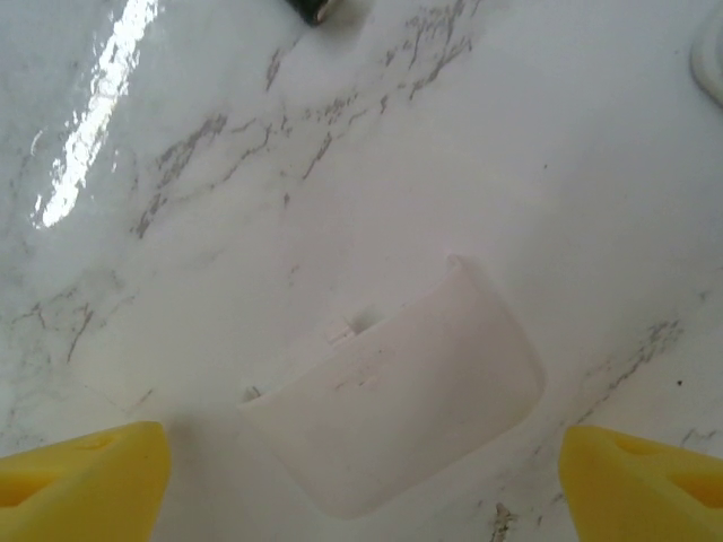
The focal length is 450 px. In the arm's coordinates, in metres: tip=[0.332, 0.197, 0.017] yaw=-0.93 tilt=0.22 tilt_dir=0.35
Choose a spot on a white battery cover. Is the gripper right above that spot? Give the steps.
White battery cover: at (395, 401)
Spot straight below the gripper: (362, 429)
Gap right in the image: about 0.008 m
Gap up in the image: about 0.007 m
Image right, in the arm's axes = (cos(yaw), sin(yaw)) = (cos(-0.93), sin(-0.93)) = (0.598, -0.802)
Image up, in the arm's axes = (-sin(yaw), cos(yaw)) = (0.802, 0.598)
Move = gap right * image right + gap up * image up = 0.008 * (0.598, -0.802) + 0.007 * (0.802, 0.598) = (0.010, -0.002) m
New position = tip + move = (0.332, 0.197) + (0.010, -0.002) = (0.342, 0.195) m
Distance to move = sqrt(0.010^2 + (-0.002)^2) = 0.010 m
Lined up (within 0.02 m)? 0.010 < 0.02, so yes
